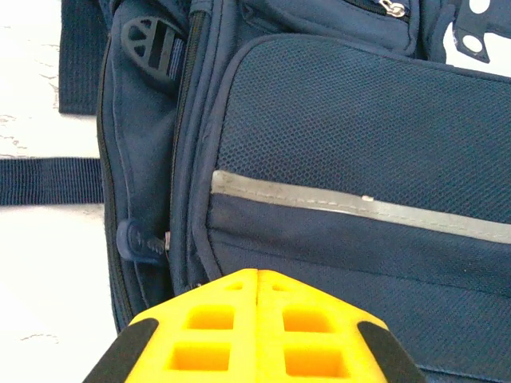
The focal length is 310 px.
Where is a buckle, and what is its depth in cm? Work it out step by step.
Pixel: (165, 39)
Opposite edges: (123, 50), (183, 59)
Size in the image = √((183 − 123)² + (59 − 50)²) = 61 px
True size ≈ 2.6 cm
Depth = focal length × true size ÷ size in the image = 310 × 2.6 ÷ 61 = 13.2 cm
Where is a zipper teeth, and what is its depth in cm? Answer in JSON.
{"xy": [197, 17], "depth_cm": 14.5}
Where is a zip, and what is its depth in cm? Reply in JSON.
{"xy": [398, 13], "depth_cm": 19.7}
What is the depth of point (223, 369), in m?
0.06
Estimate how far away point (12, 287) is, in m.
0.14
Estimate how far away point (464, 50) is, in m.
0.20
